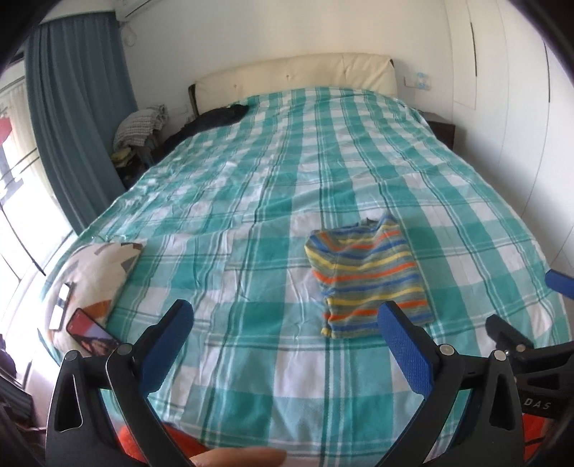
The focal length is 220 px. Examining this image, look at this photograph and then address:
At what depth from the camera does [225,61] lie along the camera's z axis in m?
1.422

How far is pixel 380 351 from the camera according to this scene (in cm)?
28.2

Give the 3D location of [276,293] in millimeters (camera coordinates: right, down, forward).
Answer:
(-15, 103, 404)

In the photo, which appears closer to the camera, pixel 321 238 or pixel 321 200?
pixel 321 238

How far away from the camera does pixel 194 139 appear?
1.451m

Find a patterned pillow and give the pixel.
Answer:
(89,280)

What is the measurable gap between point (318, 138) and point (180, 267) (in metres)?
0.899

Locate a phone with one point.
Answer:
[91, 332]

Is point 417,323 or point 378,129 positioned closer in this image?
point 417,323

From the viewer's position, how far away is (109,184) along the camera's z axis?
56.53 inches

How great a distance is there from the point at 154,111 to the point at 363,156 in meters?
1.995

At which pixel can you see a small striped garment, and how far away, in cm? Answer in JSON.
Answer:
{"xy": [365, 278], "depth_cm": 37.5}

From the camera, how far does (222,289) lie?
42.7 centimetres

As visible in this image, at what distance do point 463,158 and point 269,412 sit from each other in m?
2.204

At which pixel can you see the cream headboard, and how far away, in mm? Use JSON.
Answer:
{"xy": [294, 75], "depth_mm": 1336}

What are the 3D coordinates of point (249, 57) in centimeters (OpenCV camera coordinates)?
(-29.1, -151.7, 138.4)

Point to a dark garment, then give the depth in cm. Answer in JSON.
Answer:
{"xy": [215, 119], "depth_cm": 142.7}

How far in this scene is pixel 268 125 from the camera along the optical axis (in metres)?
1.300

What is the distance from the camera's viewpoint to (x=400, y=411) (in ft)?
0.670

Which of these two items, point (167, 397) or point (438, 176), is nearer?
point (167, 397)

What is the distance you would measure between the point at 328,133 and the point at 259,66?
37.31 inches

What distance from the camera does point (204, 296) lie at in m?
0.418
